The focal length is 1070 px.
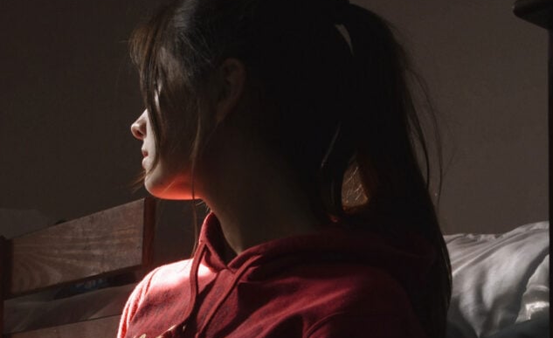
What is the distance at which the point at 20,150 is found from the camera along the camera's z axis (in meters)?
2.97

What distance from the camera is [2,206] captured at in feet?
9.54

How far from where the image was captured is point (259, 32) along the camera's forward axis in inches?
37.8

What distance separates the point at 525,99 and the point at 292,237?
1492mm

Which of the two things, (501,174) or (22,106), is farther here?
(22,106)

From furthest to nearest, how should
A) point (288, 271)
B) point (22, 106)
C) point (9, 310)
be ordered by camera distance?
point (22, 106)
point (9, 310)
point (288, 271)

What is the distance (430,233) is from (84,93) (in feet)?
7.65

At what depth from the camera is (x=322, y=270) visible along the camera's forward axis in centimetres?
87

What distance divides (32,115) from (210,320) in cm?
221

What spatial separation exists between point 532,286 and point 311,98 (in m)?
0.25

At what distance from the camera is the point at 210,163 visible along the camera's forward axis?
3.19 feet

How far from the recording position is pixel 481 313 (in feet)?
3.16

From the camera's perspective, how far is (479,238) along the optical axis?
1.31 metres

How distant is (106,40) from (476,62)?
1245 millimetres

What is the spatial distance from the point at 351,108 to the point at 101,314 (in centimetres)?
96

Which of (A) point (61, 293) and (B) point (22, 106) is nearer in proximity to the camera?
(A) point (61, 293)

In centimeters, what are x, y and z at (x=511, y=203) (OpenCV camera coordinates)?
(50, 7, 228)

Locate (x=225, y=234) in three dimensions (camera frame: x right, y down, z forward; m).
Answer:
(-0.05, 0.06, 1.00)

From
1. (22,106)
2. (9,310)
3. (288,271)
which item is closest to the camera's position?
(288,271)

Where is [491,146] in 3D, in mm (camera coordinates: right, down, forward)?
(469, -50, 2343)

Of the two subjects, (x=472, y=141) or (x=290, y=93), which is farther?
(x=472, y=141)

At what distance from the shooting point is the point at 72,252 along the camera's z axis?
5.29 feet

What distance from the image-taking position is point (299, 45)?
3.12 ft
